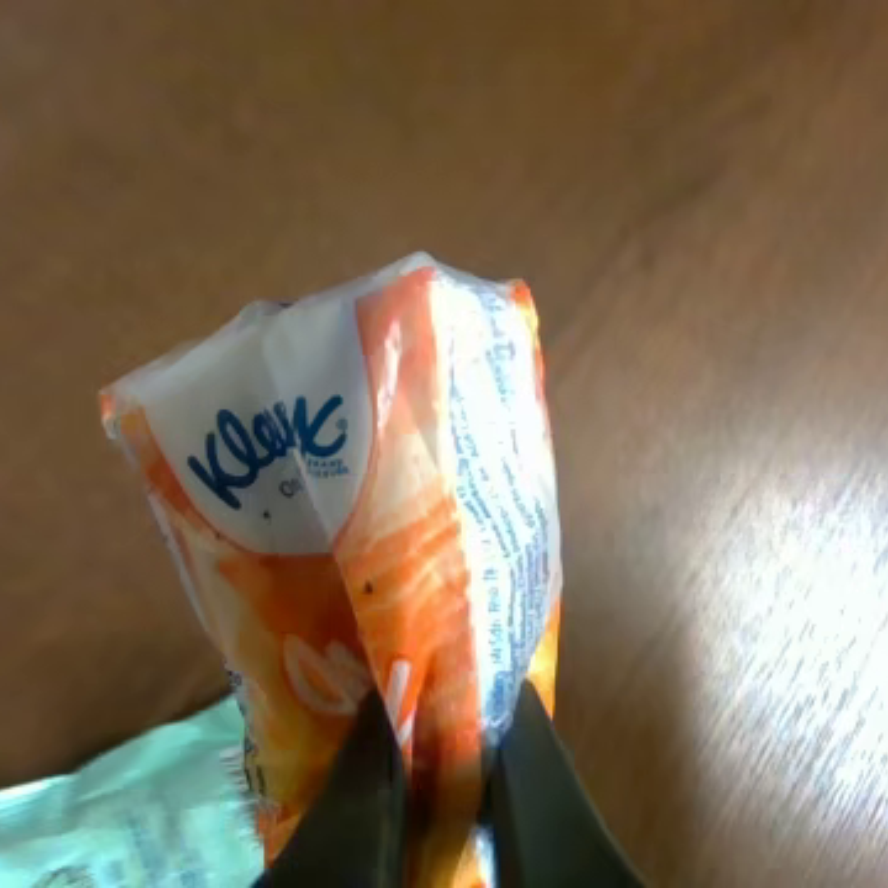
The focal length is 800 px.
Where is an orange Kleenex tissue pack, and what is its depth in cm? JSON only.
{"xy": [334, 432], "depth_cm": 7.9}
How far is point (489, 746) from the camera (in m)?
0.081
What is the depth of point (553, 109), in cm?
30.3
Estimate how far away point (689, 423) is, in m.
0.276
